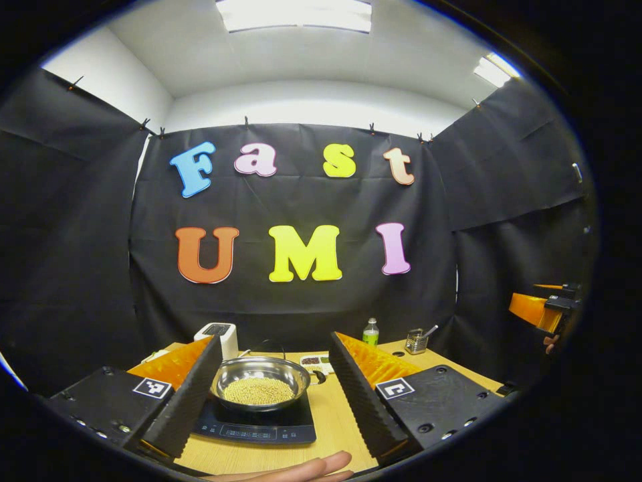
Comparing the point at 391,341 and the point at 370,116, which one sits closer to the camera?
the point at 391,341

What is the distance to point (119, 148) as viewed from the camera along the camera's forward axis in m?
0.612

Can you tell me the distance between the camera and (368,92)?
1324 mm

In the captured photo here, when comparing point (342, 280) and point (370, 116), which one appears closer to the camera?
point (342, 280)

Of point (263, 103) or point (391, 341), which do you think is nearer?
point (391, 341)

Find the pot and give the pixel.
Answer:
(261, 383)

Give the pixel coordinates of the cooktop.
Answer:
(255, 422)

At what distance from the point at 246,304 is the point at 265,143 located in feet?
2.996

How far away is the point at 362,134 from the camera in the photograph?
3.586ft

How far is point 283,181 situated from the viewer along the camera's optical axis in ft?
3.188

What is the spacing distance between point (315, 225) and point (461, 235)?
779 millimetres

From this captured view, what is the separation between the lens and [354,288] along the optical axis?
96.0 cm

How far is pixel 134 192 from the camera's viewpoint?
79.7cm

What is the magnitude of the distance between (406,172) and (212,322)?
52.63 inches

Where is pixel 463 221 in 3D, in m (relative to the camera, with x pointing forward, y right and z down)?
(0.961, 0.775, -0.117)

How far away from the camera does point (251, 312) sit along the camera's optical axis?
2.822ft

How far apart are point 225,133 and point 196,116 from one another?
1.687ft

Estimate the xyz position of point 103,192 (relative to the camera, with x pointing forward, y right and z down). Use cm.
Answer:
(56.0, -95.7, -26.9)

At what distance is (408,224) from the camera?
3.388 ft
